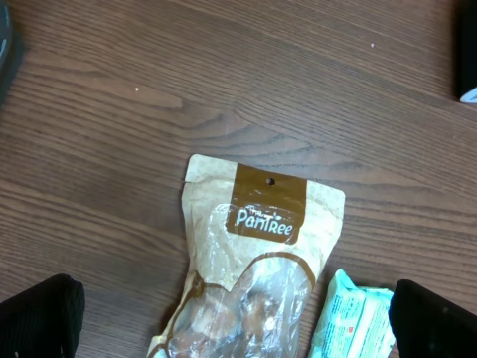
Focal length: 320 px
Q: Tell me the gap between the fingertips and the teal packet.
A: roughly 24.6 cm
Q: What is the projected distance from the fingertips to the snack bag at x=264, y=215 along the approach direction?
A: roughly 17.2 cm
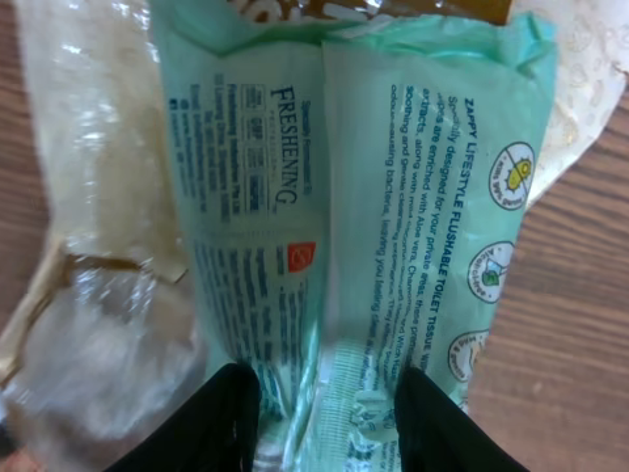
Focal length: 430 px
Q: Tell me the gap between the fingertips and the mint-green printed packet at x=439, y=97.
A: roughly 6.7 cm
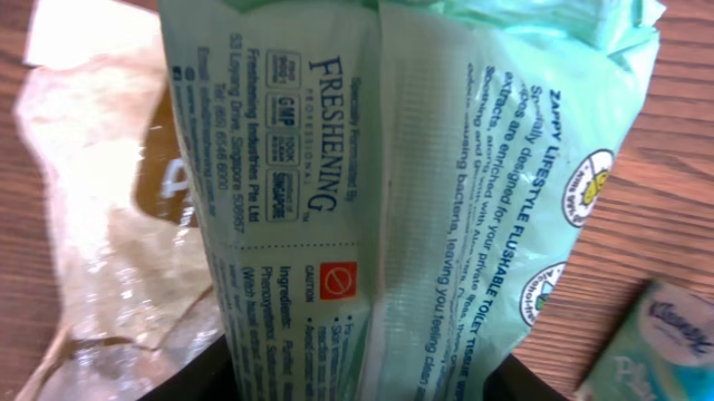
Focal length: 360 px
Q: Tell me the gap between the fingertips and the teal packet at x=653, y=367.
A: roughly 13.6 cm
